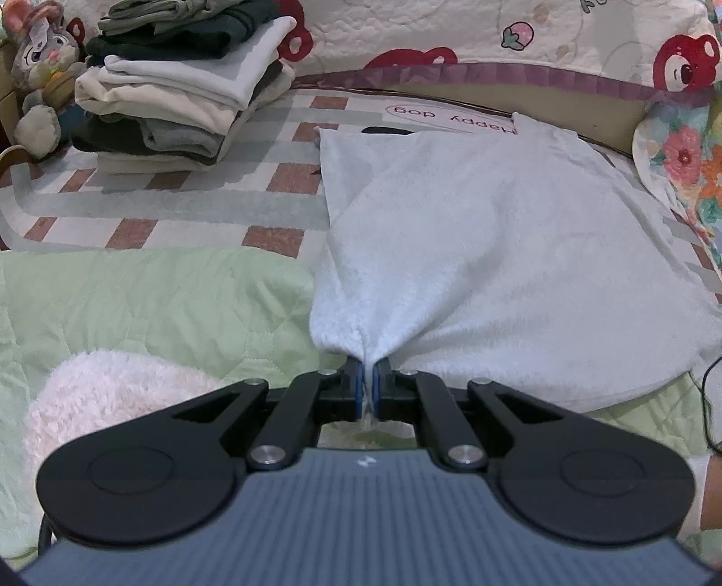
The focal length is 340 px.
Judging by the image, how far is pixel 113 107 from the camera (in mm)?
293

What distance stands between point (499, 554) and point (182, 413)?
0.077 meters

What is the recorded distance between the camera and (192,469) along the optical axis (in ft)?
0.170

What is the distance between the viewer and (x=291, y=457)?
6.1 centimetres

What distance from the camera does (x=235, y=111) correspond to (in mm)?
361

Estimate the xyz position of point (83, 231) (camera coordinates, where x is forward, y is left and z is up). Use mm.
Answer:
(357, 398, 77)

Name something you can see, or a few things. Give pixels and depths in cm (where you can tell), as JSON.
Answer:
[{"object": "checked mat", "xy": [189, 198], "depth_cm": 40.3}, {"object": "white garment", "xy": [496, 252]}]

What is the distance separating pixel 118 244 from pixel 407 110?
1.789ft

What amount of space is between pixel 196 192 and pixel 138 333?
0.232m

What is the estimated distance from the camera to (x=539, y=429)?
6.4 cm

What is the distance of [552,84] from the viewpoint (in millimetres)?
530

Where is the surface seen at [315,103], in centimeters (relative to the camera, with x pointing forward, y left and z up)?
(58.7, 9.0, 35.3)

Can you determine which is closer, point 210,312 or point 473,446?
point 473,446

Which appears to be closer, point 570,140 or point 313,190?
point 313,190

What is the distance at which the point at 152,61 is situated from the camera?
282 mm

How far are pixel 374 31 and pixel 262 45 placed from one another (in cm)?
25.6

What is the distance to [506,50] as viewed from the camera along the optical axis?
1.654 ft

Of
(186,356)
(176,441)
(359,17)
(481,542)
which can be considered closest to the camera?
(481,542)
